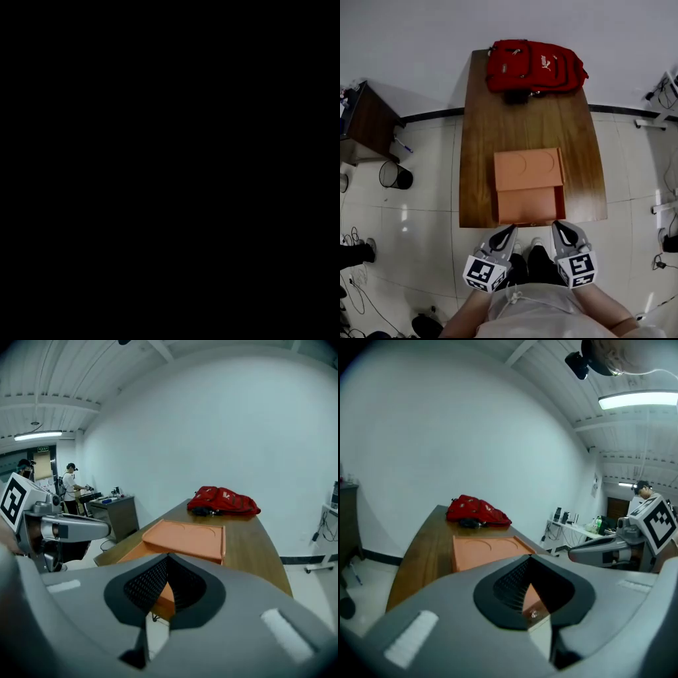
> How much distance lies between the box at <488, 550> and point <585, 468>, point to point? (Unit: centimetres)
Around 277.9 centimetres.
> The box at <488, 550> is how far from the camera? (Unit: centimetres)
Its depth is about 28.9 centimetres.
> From point <546, 509>, how far is point <550, 528>? (Unit: centimetres)
I get 35.4 centimetres.
> Of point <546, 509> and point <533, 451>, which sits deeper in the scene?
I think point <546, 509>.
> Distance of point <466, 437> from camera < 30 centimetres?
no
> Would you say point <526, 441> is behind point <585, 468>, depth-wise, from the camera's view?
no
> Along the viewing direction, how far away is point <557, 428>? (Unit: centimetres)
Depth: 122.6 centimetres.
> Work out how far point <550, 528> is from the camera's viewpoint. (Unit: centimetres)
It's roughly 157.5 centimetres from the lens.
